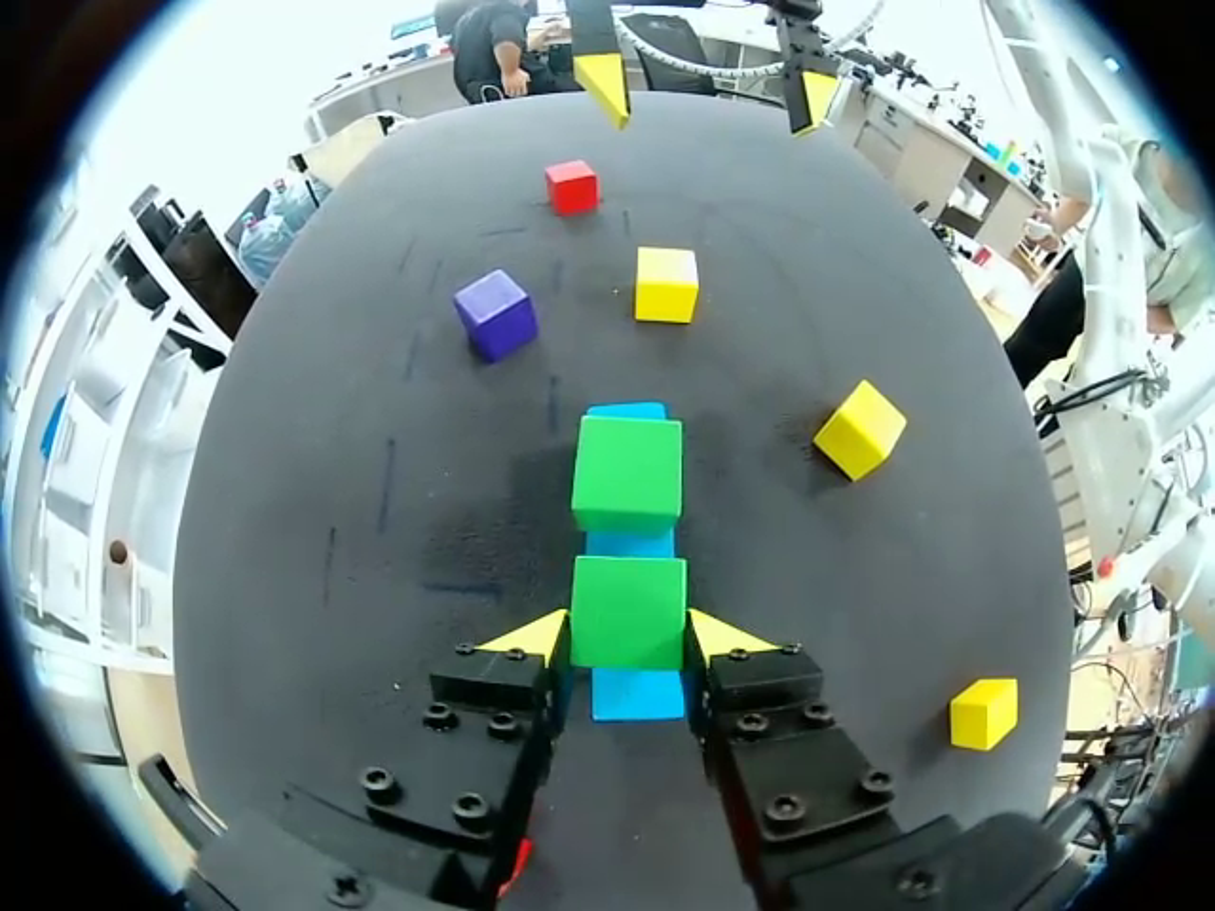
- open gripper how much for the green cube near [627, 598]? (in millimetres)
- 29 millimetres
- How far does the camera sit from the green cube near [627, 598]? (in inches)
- 3.8 inches
